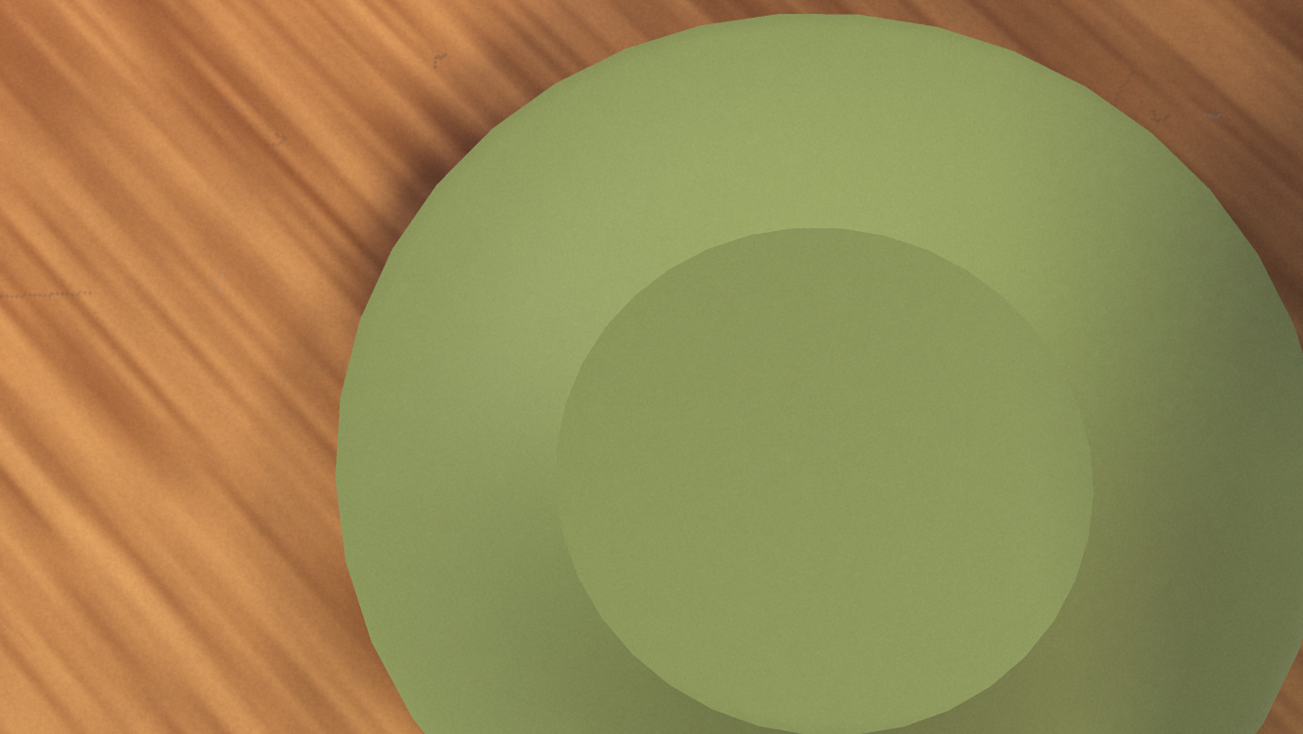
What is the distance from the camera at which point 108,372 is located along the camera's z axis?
39.0 centimetres

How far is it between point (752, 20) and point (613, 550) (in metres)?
0.097

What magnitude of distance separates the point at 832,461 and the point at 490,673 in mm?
69

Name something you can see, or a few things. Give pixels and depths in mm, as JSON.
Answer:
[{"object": "plate", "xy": [825, 409], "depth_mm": 384}]

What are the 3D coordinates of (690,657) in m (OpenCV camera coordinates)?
(0.006, 0.047, 0.367)

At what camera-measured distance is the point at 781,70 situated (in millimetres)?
396

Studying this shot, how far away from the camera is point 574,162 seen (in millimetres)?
390

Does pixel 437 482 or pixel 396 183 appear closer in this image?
pixel 437 482

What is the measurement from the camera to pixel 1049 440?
38.2 cm

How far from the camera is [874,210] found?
39.6 cm

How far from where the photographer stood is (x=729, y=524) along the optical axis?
0.376 m

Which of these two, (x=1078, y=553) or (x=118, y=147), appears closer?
(x=1078, y=553)

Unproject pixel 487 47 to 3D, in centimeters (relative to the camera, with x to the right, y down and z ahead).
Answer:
(-3.0, -5.9, 41.5)

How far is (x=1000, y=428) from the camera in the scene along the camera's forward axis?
1.256 ft

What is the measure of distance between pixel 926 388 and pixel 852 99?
5.3cm

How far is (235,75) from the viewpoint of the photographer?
0.412m

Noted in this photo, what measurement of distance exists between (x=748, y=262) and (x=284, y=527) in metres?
0.092

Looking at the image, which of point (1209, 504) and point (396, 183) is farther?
point (396, 183)
